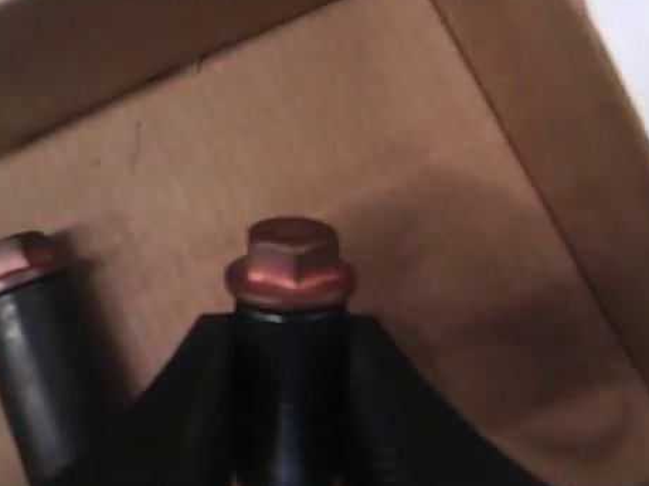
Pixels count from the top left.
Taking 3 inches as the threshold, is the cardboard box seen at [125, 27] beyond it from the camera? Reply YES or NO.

YES

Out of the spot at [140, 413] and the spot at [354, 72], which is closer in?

The spot at [140, 413]

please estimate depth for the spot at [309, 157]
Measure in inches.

6 inches

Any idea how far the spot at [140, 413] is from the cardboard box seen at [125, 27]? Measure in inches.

3 inches

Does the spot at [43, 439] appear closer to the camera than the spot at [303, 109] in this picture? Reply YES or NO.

YES

